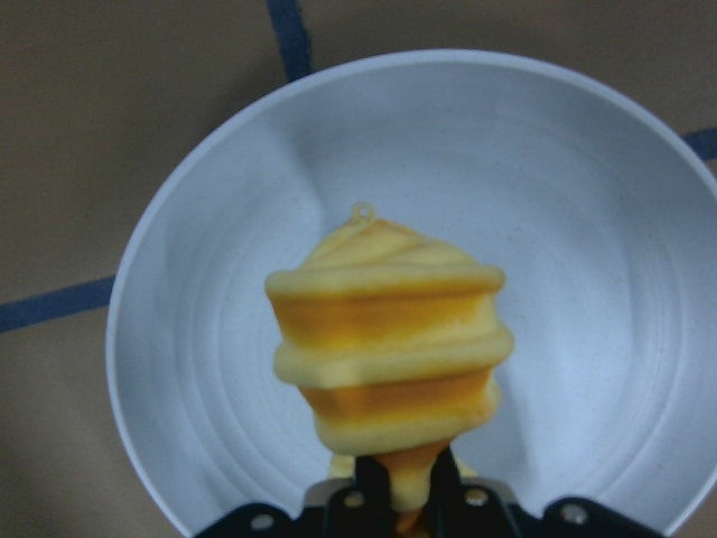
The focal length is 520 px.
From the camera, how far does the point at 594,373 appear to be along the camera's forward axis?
0.185 meters

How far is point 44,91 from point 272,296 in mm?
106

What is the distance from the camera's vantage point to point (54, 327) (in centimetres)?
18.6

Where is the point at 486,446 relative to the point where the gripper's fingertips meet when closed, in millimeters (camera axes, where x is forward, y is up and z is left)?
(37, -9, -35)

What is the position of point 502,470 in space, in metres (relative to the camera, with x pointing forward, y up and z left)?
(0.199, -0.079, -0.053)

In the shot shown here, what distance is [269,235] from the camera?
0.170 meters

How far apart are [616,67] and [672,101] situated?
2.1 cm

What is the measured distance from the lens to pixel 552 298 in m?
0.178

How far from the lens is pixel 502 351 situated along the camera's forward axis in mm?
126

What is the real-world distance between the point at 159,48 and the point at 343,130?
61mm

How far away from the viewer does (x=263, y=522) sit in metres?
0.104

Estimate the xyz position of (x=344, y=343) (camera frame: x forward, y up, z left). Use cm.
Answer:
(11.9, -1.8, 0.5)

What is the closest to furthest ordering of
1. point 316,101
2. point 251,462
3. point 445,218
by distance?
point 316,101
point 445,218
point 251,462

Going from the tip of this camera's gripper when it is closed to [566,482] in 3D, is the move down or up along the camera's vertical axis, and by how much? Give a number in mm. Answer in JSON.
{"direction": "down", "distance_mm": 23}

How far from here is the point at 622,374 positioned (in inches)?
7.18

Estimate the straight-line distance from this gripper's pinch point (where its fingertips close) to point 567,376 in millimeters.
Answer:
70

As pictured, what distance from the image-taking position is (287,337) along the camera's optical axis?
0.125 meters

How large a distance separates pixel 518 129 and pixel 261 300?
0.325 ft

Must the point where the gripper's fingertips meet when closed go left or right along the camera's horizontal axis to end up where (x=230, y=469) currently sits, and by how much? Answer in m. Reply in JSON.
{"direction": "left", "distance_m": 0.060}

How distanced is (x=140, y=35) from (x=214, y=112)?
30 mm

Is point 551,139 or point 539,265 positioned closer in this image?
point 551,139

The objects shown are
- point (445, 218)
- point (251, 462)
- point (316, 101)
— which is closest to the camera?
point (316, 101)

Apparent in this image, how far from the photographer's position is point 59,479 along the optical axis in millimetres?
207

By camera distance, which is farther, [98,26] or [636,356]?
[636,356]

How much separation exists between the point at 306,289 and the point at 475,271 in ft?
0.130

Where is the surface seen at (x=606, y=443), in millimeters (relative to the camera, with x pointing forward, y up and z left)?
(188, -65, -88)

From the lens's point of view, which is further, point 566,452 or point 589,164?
point 566,452
